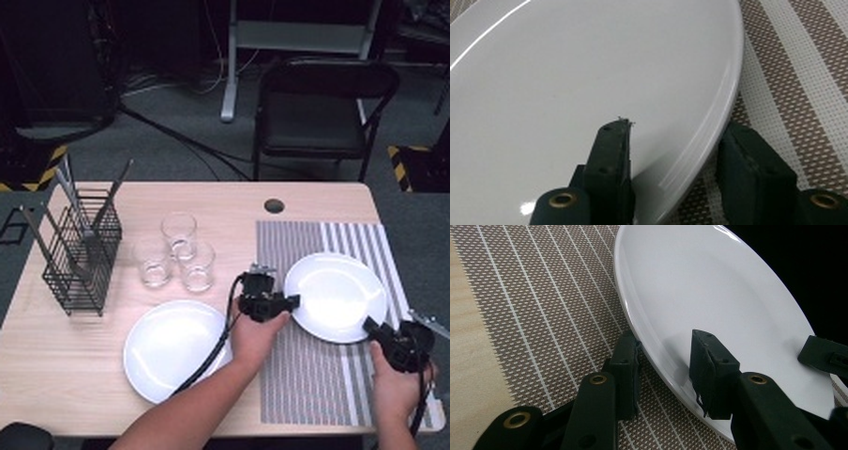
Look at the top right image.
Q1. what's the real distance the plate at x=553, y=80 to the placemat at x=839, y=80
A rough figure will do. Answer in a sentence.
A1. Taking depth into account, the plate at x=553, y=80 and the placemat at x=839, y=80 are 129 mm apart.

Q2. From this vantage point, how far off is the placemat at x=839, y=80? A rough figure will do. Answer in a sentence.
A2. The distance from the camera to the placemat at x=839, y=80 is 124 mm.

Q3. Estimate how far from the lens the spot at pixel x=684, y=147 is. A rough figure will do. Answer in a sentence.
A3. From where the picture was taken, the spot at pixel x=684, y=147 is about 95 mm away.

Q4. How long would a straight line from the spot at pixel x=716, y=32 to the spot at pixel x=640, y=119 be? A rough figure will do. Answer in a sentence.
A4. Between the spot at pixel x=716, y=32 and the spot at pixel x=640, y=119, the distance is 40 mm.

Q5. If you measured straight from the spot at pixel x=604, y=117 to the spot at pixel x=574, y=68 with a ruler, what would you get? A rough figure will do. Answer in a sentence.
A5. Taking depth into account, the spot at pixel x=604, y=117 and the spot at pixel x=574, y=68 are 48 mm apart.

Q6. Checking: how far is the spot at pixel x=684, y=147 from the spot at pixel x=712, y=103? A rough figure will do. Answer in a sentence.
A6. distance from the spot at pixel x=684, y=147 to the spot at pixel x=712, y=103 is roughly 15 mm

